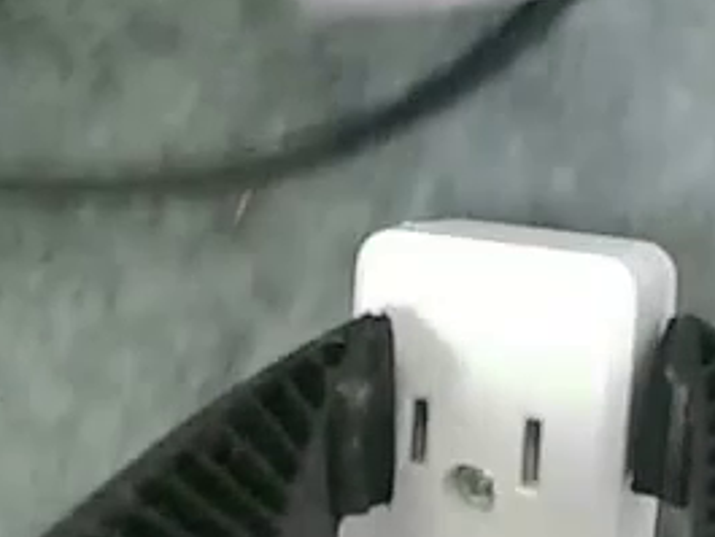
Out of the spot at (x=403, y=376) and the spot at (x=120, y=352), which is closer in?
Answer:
The spot at (x=403, y=376).
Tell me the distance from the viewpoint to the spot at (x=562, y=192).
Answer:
~5.8 inches.
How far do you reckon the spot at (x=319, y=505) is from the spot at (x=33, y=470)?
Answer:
~2.2 inches.
